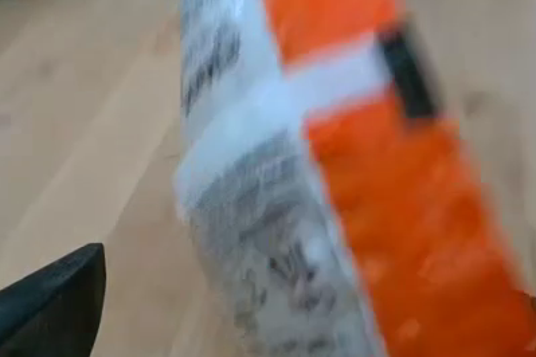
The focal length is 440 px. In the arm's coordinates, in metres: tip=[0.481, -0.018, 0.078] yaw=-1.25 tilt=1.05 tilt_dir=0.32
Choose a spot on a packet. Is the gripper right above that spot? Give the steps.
Packet: at (349, 215)
Spot straight below the gripper: (245, 268)
Offset right in the image ≈ 0.008 m
Offset up in the image ≈ -0.023 m, ignoring height (the point only appears above the landing spot because of the viewpoint)
Image right, in the arm's axes = (cos(yaw), sin(yaw)) = (cos(-1.25), sin(-1.25)) = (0.315, -0.949)
Image up, in the arm's axes = (-sin(yaw), cos(yaw)) = (0.949, 0.315)
Move = offset right × image right + offset up × image up = 0.008 × (0.315, -0.949) + (-0.023) × (0.949, 0.315) = (-0.019, -0.015) m
Goal = tip + move = (0.481, -0.018) + (-0.019, -0.015) = (0.462, -0.033) m
Length of the move = √((-0.019)² + (-0.015)²) = 0.024 m
Lined up (within 0.02 m)? 0.024 ≥ 0.02, so no
